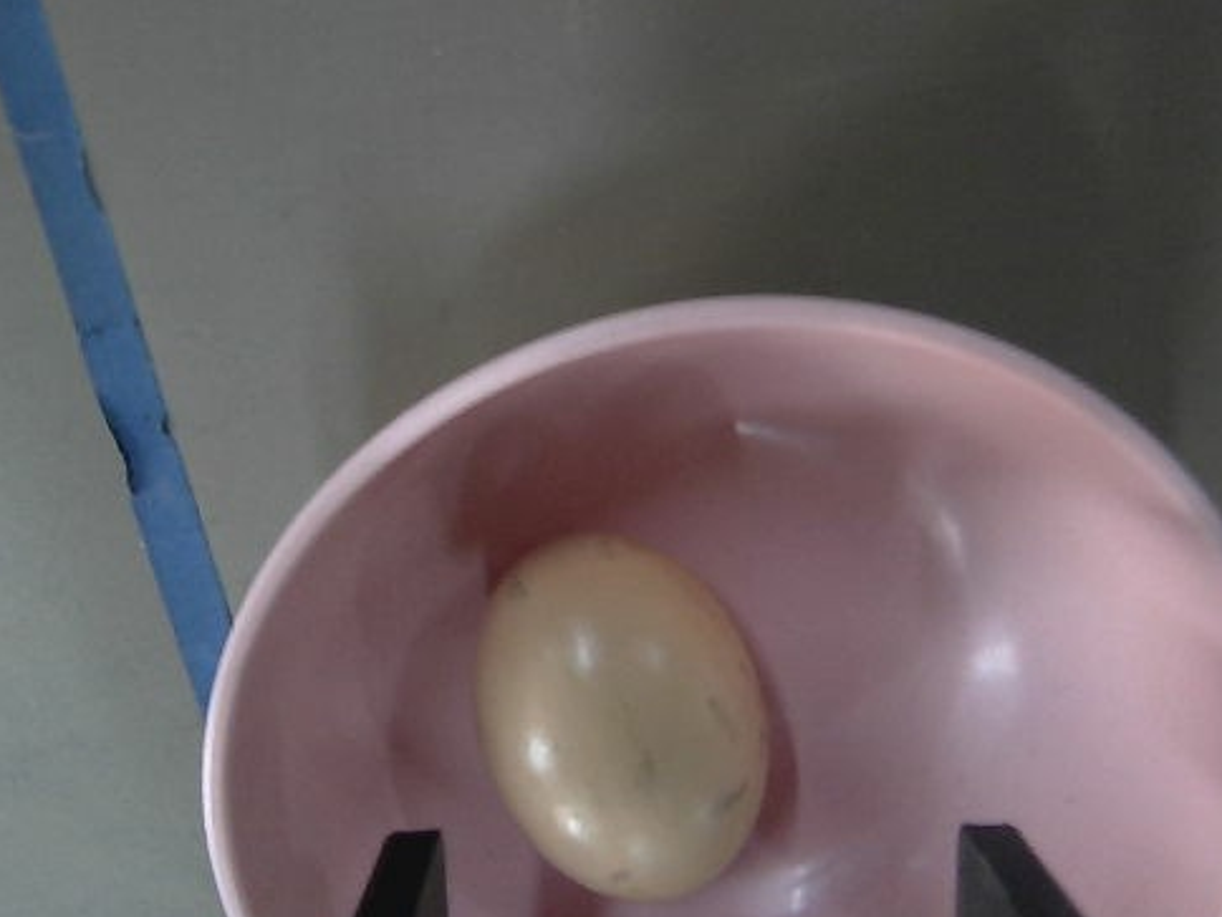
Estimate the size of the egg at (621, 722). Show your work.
Physical size ≈ 5.2 cm
Edges: (621, 539), (621, 895)
Size in the image = 895 − 539 = 356 px
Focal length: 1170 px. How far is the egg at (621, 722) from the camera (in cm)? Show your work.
Distance from the camera = focal length × physical size ÷ size in the image = 1170 × 5.2 ÷ 356 = 17.1 cm
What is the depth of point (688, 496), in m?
0.179
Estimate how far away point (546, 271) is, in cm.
17.5
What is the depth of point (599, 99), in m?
0.168
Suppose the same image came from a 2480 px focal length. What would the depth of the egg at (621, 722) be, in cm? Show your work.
Distance from the camera = focal length × physical size ÷ size in the image = 2480 × 5.2 ÷ 356 = 36.2 cm
